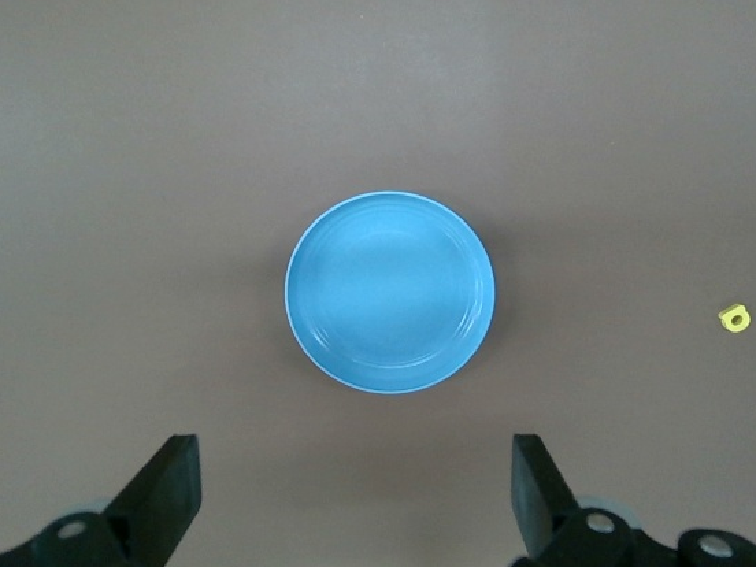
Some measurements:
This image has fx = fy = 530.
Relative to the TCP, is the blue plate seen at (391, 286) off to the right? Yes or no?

Yes

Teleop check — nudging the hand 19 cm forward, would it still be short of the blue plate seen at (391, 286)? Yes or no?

Yes

